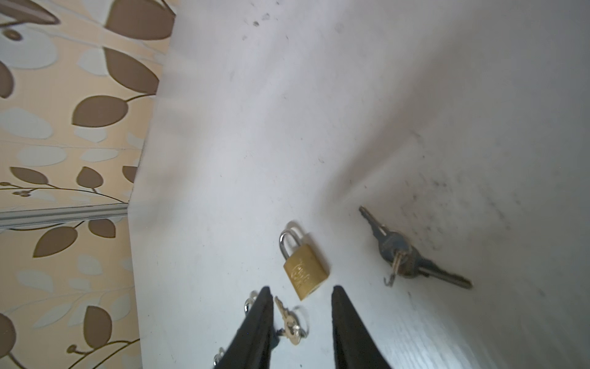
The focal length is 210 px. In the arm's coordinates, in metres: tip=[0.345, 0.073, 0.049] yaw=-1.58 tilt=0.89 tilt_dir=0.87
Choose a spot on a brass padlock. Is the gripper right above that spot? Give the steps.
Brass padlock: pixel (304, 269)
Going straight down, the gripper lands at: (344, 273)
Offset right in the image ≈ -0.023 m
Offset up in the image ≈ -0.001 m
Image right, in the arm's axes = (cos(yaw), sin(yaw)) = (cos(-1.58), sin(-1.58)) = (-0.009, -1.000)
Image up, in the arm's axes = (-sin(yaw), cos(yaw)) = (1.000, -0.009)
Move = offset right × image right + offset up × image up = -0.023 × (-0.009, -1.000) + (-0.001) × (1.000, -0.009) = (-0.001, 0.023) m
Target = tip + move = (0.345, 0.073) + (-0.001, 0.023) = (0.344, 0.096) m
Distance to move = √((-0.001)² + 0.023²) = 0.023 m
Lined up (within 0.02 m)? 0.023 ≥ 0.02, so no
